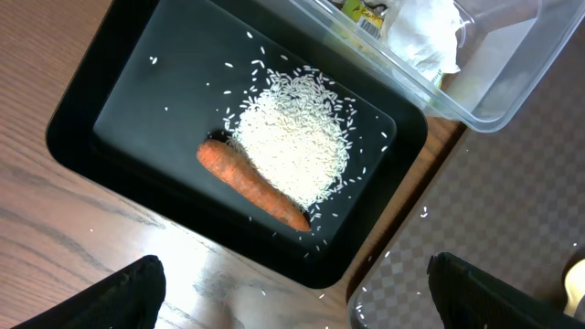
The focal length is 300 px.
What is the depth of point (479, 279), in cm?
7.1
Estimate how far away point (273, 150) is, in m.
0.28
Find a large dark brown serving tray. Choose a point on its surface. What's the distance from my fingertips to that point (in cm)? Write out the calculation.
Where the fingertips would meet: pixel (291, 270), depth ≈ 9.5 cm
Large dark brown serving tray: pixel (122, 141), depth ≈ 26.8 cm
Forward = object depth − fingertip depth = 26.8 − 9.5 = 17.3 cm
Right of the fingertips ≈ -15.5 cm
Down from the fingertips ≈ -5.5 cm
Total distance = √(forward² + right² + down²) = √(17.3² + (-15.5)² + (-5.5)²) = 23.9 cm
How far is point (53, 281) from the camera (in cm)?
28.1
